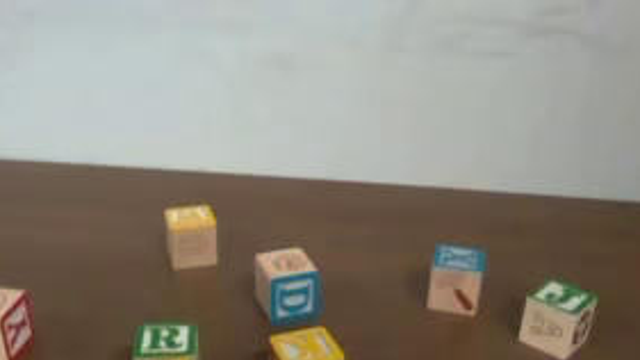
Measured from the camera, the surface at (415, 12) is 59cm away.
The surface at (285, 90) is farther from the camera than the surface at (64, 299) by 16cm.
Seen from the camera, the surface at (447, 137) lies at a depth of 62cm.
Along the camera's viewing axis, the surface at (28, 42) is 62cm out.
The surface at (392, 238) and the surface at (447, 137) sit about 12cm from each other.
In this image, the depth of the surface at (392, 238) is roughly 55cm.
